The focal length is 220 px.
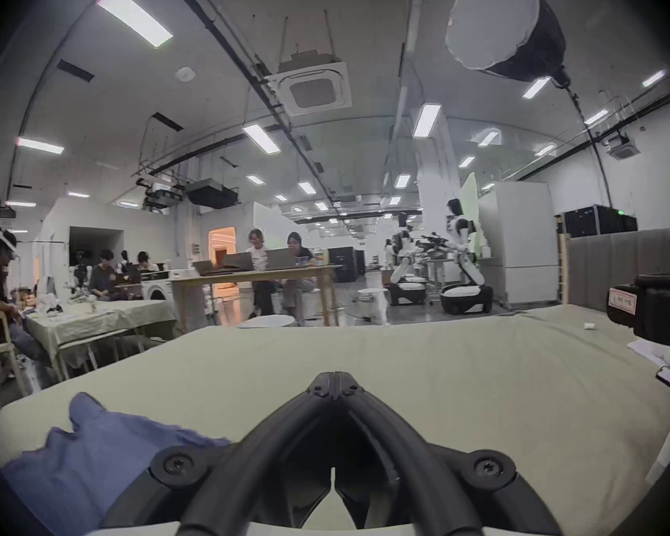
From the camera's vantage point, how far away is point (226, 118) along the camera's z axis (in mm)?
4661

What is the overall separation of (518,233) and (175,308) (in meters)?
4.307

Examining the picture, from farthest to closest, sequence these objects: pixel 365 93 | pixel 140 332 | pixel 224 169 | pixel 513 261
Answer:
pixel 224 169, pixel 365 93, pixel 513 261, pixel 140 332

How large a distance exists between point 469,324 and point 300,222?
883.5 cm

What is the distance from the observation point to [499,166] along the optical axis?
22.409 feet

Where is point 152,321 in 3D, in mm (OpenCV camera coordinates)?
(-1446, 403, 1365)

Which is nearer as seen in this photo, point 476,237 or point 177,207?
point 476,237

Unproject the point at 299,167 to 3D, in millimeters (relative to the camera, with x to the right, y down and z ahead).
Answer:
(-1342, -3808, 7919)

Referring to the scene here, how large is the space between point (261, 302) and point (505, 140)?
863.0 centimetres

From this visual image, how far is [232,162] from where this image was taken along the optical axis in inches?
291.50

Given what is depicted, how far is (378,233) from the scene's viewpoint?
8.338 m

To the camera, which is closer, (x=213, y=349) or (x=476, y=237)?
(x=213, y=349)

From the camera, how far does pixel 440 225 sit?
5.391 meters

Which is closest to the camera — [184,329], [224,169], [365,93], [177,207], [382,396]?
[382,396]

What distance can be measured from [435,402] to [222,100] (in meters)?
6.285

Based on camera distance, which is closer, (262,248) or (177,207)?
(262,248)

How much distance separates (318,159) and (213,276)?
7523mm

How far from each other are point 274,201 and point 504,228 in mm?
8412

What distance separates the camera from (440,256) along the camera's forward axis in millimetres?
3506

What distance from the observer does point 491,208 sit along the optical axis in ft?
9.000

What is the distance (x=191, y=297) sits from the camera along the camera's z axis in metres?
2.213

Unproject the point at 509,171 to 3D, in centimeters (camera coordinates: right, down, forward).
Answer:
(692.1, -393.9, 665.7)

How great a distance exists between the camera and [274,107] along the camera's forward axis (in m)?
3.231
